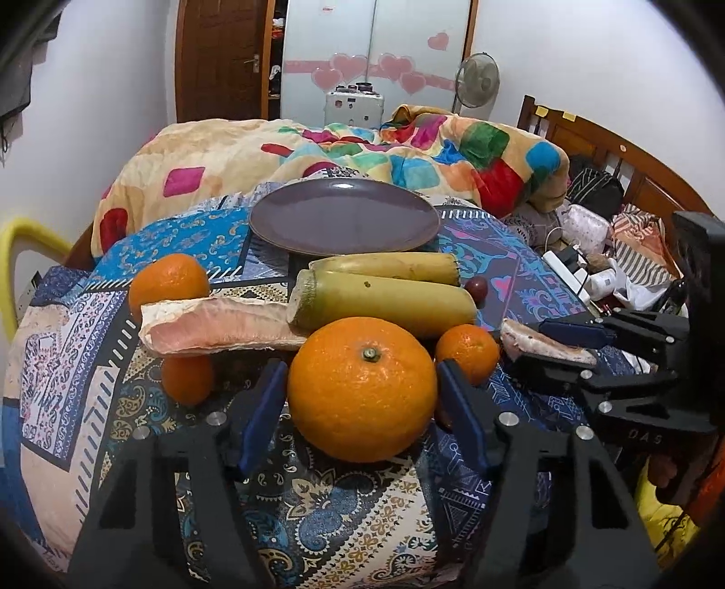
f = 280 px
Prompt: What is the range offset of the empty purple plate at column 345, row 218 behind the large orange at column 363, row 390?
A: 19.9 centimetres
B: 94.1 centimetres
C: 43.2 centimetres
D: 204.9 centimetres
Response: A

Prompt: Is the colourful blanket at column 408, row 154 out past 130 centimetres from the camera?
A: Yes
B: No
Response: B

Prompt: how far away is the spot at column 390, row 122 from the camera in this shot
A: 105.4 centimetres
B: 51.5 centimetres
Response: A

Prompt: Relative to the camera, is the spot at column 505, row 86 nearer than the spot at column 271, row 236?
A: No
B: Yes
Response: A

Prompt: Estimate depth: the spot at column 486, row 375.
A: 13.7 centimetres
B: 9.5 centimetres
Response: A

Prompt: distance camera the spot at column 346, row 364
A: 9.8 centimetres
B: 20.6 centimetres
Response: A

